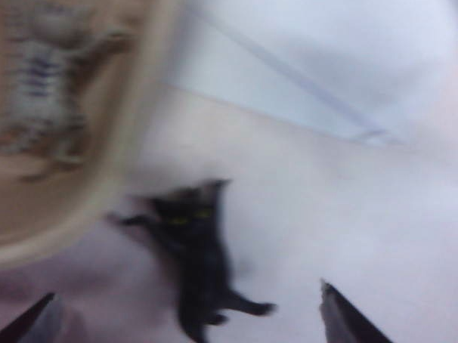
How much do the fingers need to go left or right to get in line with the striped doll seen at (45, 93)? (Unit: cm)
Left: 5.0 centimetres.

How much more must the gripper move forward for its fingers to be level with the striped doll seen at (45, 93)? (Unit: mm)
47 millimetres.

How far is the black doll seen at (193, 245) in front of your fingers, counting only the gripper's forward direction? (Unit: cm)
3.2 centimetres.

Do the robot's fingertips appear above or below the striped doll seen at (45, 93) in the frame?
Below.

